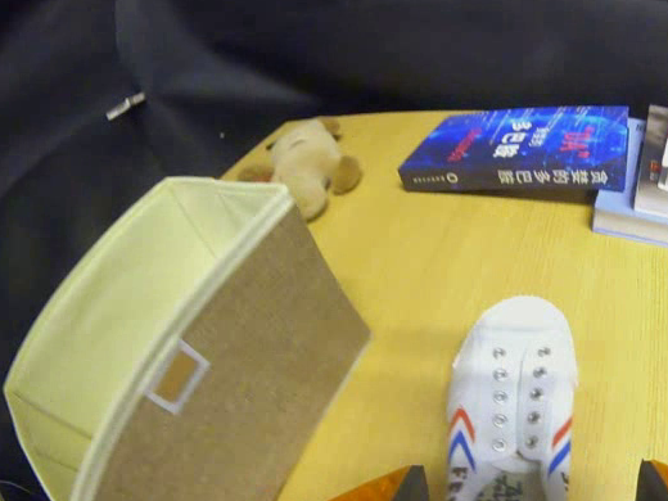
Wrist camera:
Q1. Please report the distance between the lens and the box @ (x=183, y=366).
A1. approx. 23.1 cm

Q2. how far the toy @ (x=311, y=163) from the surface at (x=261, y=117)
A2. approx. 51.8 cm

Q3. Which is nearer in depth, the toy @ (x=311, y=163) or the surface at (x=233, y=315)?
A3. the surface at (x=233, y=315)

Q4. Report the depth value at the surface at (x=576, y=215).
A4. approx. 40.7 cm

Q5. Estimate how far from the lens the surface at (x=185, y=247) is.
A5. approx. 43.2 cm

